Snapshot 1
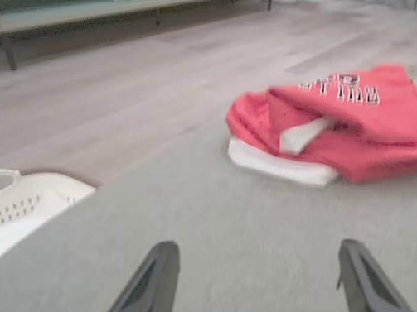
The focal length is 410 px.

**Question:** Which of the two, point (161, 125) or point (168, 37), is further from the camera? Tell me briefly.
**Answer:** Point (168, 37), I'd say.

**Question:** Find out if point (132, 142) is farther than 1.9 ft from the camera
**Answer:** Yes.

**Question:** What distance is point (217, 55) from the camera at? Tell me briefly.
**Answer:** Roughly 6.3 ft from the viewpoint.

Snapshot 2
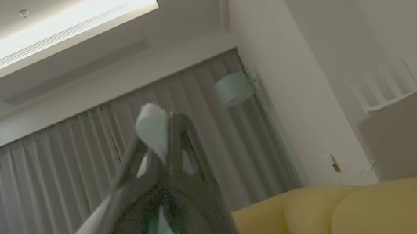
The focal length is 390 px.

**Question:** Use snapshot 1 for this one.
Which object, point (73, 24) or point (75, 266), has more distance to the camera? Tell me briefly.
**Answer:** Point (73, 24) is deeper.

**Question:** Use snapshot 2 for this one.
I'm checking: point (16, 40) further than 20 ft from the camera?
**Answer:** No.

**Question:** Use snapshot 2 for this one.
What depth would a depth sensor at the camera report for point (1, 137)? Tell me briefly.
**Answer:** It's roughly 12.3 ft from the lens.

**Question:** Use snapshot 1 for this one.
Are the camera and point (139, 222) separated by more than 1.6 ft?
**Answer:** No.

